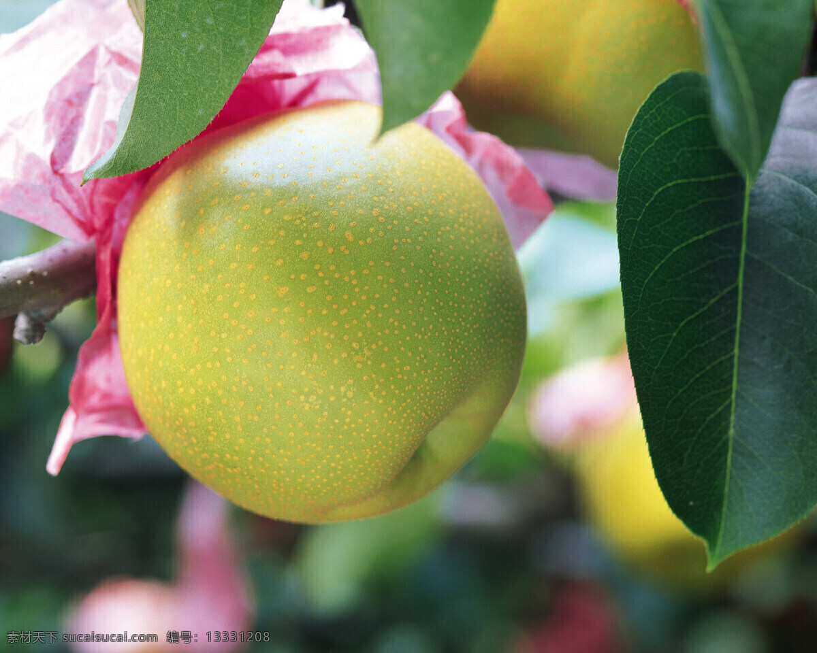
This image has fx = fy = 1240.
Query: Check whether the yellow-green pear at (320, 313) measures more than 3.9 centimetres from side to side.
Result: Yes
